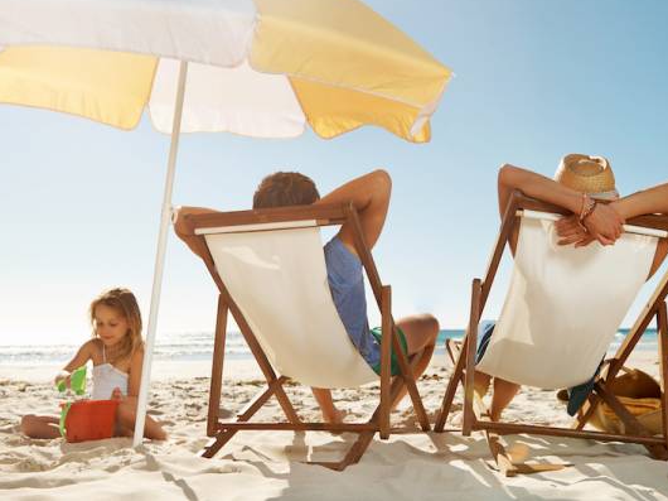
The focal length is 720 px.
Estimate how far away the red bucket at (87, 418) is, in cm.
357.6
